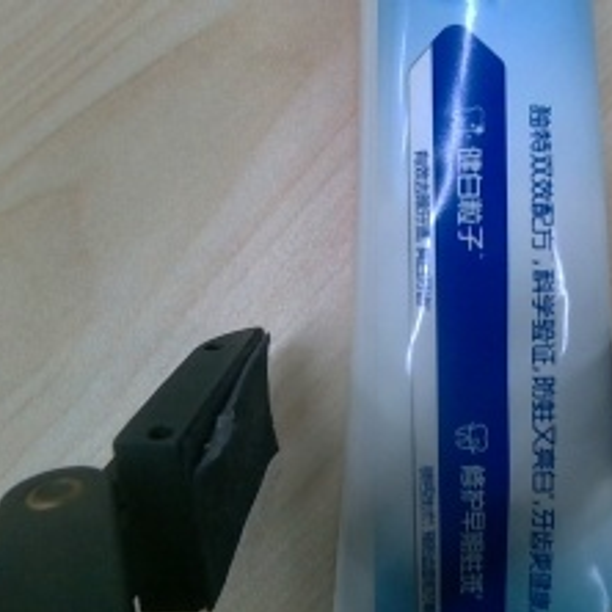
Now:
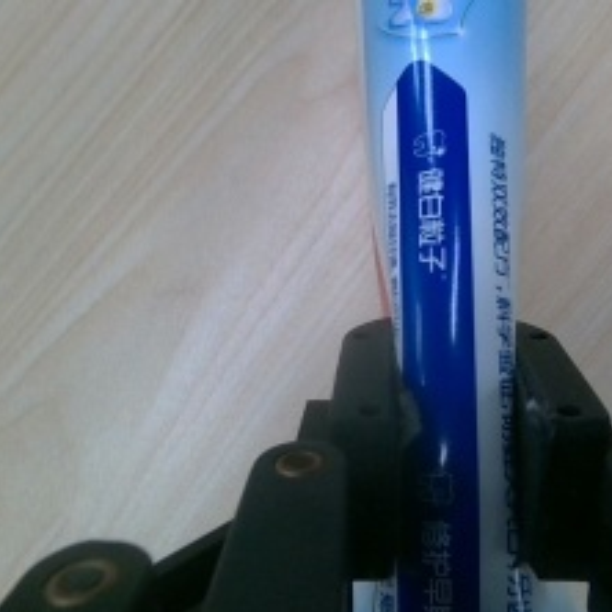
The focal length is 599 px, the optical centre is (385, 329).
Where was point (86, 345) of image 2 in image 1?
[135, 116]
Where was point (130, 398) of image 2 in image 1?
[186, 197]
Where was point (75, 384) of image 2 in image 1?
[110, 168]
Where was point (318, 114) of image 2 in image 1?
out of view
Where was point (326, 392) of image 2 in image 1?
hidden
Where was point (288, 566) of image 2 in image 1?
on the gripper
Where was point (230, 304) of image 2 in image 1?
[348, 84]
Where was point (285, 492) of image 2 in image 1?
on the gripper
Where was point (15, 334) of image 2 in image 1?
[34, 88]
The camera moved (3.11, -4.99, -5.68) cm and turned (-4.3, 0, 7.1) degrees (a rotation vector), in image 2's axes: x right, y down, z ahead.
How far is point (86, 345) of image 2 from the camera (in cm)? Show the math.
Match in image 1: (135, 116)
Lens distortion: small
Without the rotation = (135, 116) rotated by (4.3, 0, -7.1) degrees = (100, 98)
Disparity in y = 98 − 345 = -247 px
Pixels from centre = 98 − 329 = -231 px
Depth = (focal length × move down − pixels from centre × move ahead) / disparity = (599 × (-4.99) − (-231) × (-5.68)) / (-247) = (-2989.01 − 1312.08) / (-247) = -4301.09 / (-247) = 17.4 cm
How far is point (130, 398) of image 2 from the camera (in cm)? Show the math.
Match in image 1: (186, 197)
Lens distortion: small
Without the rotation = (186, 197) rotated by (4.3, 0, -7.1) degrees = (165, 175)
Disparity in y = 175 − 398 = -223 px
Pixels from centre = 175 − 329 = -154 px
Depth = (focal length × move down − pixels from centre × move ahead) / disparity = (599 × (-4.99) − (-154) × (-5.68)) / (-223) = (-2989.01 − 874.72) / (-223) = -3863.73 / (-223) = 17.3 cm
